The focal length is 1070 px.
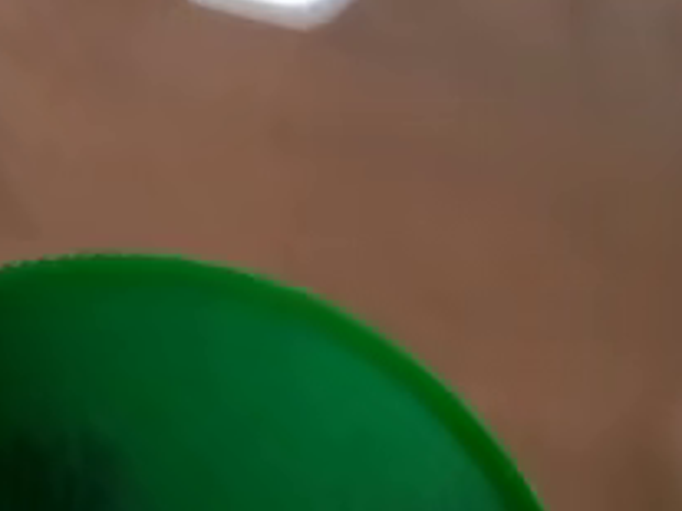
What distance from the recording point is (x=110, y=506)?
0.286 ft

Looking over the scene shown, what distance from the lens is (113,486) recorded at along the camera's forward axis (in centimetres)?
8.8

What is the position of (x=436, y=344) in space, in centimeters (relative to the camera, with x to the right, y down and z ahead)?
(4.5, 4.6, 56.5)

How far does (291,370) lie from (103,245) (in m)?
0.381

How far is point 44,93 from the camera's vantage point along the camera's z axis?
463mm

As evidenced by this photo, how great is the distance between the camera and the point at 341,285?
536mm

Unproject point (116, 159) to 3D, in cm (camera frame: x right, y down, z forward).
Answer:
(-10.1, -4.3, 47.7)

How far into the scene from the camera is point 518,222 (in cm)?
62.2

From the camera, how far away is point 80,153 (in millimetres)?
466

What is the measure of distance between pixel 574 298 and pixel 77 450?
1.856 feet

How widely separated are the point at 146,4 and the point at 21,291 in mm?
442

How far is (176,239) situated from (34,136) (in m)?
0.079

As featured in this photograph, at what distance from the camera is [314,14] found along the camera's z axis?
0.571m

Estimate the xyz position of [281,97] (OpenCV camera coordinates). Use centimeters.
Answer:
(-3.2, -7.8, 54.5)

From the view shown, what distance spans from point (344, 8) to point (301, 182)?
0.106 m

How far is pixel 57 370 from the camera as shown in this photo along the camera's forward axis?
8.8 cm

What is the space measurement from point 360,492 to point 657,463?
1.910ft

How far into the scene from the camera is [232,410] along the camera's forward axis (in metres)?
0.092
